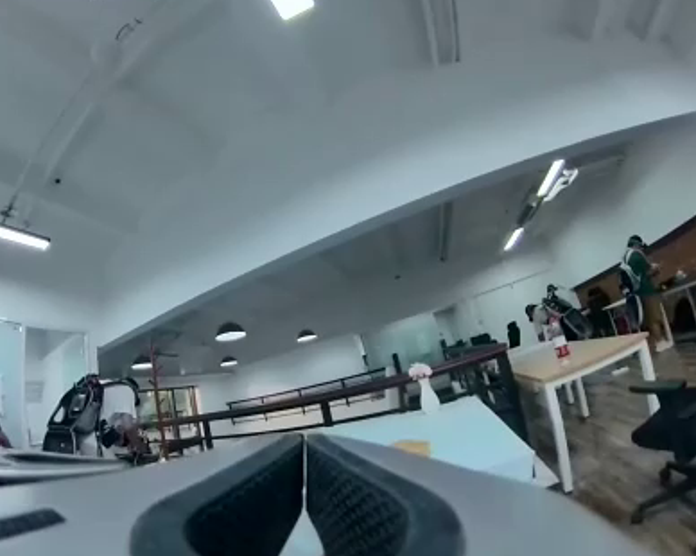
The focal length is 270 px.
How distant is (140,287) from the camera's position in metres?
2.783

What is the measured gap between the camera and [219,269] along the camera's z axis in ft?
7.821

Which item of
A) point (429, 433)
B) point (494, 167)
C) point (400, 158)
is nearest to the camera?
point (429, 433)

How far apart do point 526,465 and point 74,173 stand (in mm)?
4205

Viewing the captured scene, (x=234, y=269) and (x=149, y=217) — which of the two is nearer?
(x=234, y=269)

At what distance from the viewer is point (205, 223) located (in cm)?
263.8

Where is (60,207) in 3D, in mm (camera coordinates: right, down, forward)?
(-3500, -992, 2220)

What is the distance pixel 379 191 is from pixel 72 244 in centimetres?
418.9

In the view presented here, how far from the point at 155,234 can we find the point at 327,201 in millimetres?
2373

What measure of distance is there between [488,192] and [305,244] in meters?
4.149

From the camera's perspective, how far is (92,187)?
2.318 m

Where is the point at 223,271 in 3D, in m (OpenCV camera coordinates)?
(-1.160, -0.072, 2.363)

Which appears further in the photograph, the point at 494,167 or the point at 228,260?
the point at 228,260

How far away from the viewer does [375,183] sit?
2.121 metres

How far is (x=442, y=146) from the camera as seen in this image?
6.696ft

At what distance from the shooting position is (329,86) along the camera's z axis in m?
2.526

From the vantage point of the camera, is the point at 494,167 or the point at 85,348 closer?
the point at 494,167

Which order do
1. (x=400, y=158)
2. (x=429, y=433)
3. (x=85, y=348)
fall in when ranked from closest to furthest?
1. (x=429, y=433)
2. (x=400, y=158)
3. (x=85, y=348)

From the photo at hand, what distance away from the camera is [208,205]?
8.848 ft

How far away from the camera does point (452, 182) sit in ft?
6.309

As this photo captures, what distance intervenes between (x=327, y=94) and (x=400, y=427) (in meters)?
3.045

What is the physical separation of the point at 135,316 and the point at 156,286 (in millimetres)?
542

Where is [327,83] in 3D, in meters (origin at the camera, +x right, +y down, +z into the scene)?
(-0.153, -1.998, 2.489)
